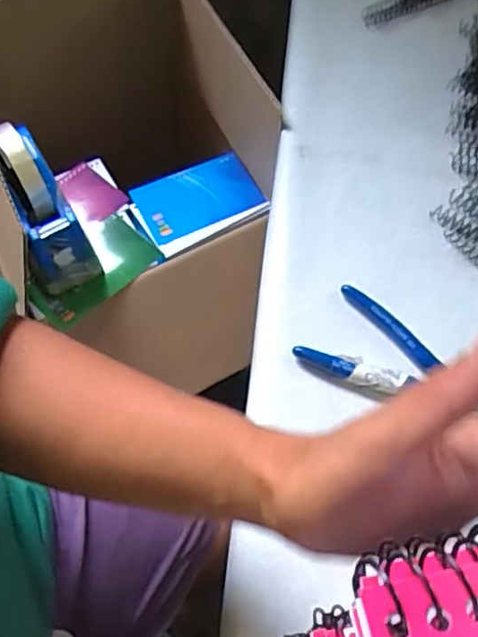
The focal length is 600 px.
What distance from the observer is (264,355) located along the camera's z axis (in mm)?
421

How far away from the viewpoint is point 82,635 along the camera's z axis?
18.82 inches

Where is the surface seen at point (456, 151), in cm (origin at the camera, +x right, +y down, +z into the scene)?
(18.5, -14.3, 51.4)

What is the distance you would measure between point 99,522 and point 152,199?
0.326 m

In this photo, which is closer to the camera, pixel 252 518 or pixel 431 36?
pixel 252 518

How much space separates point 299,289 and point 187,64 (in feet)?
1.113

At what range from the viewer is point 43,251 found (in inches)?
21.00

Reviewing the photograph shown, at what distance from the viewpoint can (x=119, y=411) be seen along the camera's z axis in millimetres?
280

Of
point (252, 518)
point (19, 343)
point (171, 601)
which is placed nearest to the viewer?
point (252, 518)

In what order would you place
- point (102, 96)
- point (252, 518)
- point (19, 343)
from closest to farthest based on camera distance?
point (252, 518)
point (19, 343)
point (102, 96)

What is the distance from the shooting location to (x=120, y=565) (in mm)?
514

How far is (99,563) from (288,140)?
1.287 feet

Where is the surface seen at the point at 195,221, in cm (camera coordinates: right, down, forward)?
(-4.5, -10.1, 61.8)

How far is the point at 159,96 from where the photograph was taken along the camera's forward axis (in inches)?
27.73

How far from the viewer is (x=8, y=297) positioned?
0.318 metres

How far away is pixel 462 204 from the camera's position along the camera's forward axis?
1.615ft

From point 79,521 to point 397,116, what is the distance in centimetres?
45.3

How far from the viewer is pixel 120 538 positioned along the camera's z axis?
0.519 metres

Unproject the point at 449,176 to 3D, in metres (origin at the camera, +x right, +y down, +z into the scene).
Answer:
(0.177, -0.120, 0.506)

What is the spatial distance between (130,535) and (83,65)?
519mm

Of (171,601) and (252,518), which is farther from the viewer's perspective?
(171,601)

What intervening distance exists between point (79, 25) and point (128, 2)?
0.081 metres

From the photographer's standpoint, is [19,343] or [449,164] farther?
[449,164]
